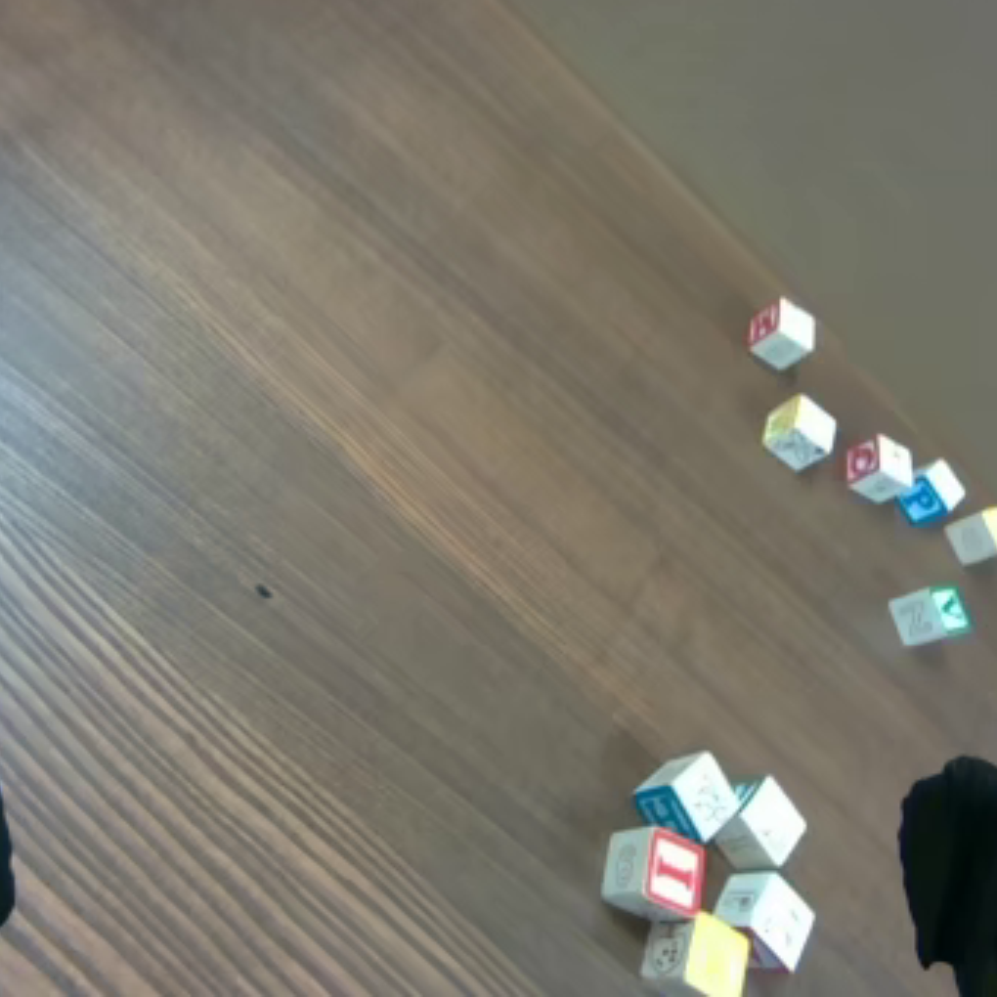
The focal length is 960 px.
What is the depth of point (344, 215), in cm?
50.2
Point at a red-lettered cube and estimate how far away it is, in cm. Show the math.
Pixel: (658, 860)
Endpoints: (605, 865), (703, 882)
Span in pixels = √((703 − 605)² + (882 − 865)²) = 99 px
Real span ≈ 4.2 cm
Distance from the camera = focal length × real span / span in pixels = 960 × 4.2 / 99 = 40.7 cm
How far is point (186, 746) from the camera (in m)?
0.353
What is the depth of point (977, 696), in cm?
60.0
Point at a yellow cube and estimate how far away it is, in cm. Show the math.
Pixel: (696, 954)
Endpoints: (646, 954), (749, 954)
Span in pixels = 749 − 646 = 103 px
Real span ≈ 4.3 cm
Distance from the camera = focal length × real span / span in pixels = 960 × 4.3 / 103 = 40.1 cm
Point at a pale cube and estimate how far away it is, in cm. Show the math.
Pixel: (684, 796)
Endpoints: (659, 768), (719, 828)
Span in pixels = √((719 − 659)² + (828 − 768)²) = 85 px
Real span ≈ 3.6 cm
Distance from the camera = focal length × real span / span in pixels = 960 × 3.6 / 85 = 40.7 cm
